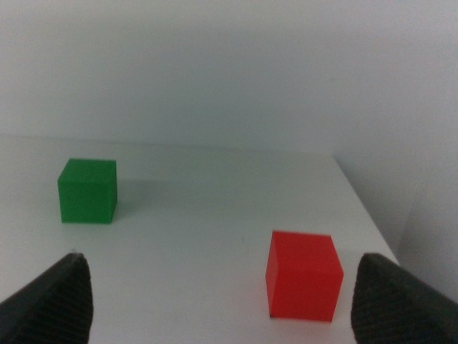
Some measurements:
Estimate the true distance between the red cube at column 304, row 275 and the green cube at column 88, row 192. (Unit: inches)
Roughly 9.0 in
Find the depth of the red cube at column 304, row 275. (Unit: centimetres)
Roughly 33.2 cm
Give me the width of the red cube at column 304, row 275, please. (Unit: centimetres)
Roughly 6.2 cm
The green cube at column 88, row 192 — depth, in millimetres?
Roughly 437 mm
